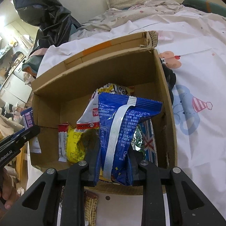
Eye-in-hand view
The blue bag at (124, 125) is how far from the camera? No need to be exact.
9 cm
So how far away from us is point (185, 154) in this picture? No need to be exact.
15 cm
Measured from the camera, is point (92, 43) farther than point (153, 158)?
yes
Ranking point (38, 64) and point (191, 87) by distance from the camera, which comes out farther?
point (38, 64)
